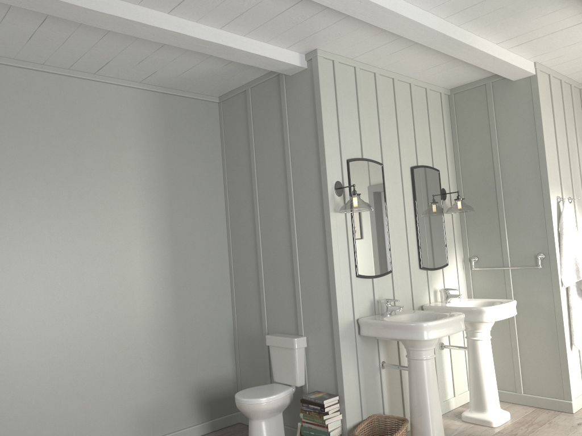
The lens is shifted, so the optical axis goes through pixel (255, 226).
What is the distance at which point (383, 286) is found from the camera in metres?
3.73

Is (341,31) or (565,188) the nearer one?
(341,31)

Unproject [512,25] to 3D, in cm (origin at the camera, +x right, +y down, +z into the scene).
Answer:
(169, -133, 331)

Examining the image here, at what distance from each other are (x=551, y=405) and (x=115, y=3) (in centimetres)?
425

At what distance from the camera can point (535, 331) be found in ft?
13.4

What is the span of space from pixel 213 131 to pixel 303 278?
5.08ft

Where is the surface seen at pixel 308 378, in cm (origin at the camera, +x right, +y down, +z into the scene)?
(38, 109, 360)

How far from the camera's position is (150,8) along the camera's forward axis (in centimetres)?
277

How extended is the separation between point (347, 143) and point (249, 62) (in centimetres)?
89

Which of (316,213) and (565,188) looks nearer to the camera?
(316,213)

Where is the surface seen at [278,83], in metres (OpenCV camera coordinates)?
(0.17, -1.08, 3.80)

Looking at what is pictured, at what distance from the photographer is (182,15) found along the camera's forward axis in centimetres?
287

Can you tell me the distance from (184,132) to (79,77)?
91cm

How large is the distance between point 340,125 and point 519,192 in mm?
1749

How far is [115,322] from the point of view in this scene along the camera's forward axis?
3.59m

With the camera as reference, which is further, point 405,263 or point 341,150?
point 405,263

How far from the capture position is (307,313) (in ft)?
11.8

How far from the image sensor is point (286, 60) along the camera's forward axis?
3.43 meters

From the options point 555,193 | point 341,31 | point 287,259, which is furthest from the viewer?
point 555,193

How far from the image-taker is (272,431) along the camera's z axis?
135 inches

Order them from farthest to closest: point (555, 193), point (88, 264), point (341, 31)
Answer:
1. point (555, 193)
2. point (88, 264)
3. point (341, 31)

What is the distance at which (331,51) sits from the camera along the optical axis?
3.54 metres

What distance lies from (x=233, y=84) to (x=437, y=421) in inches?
114
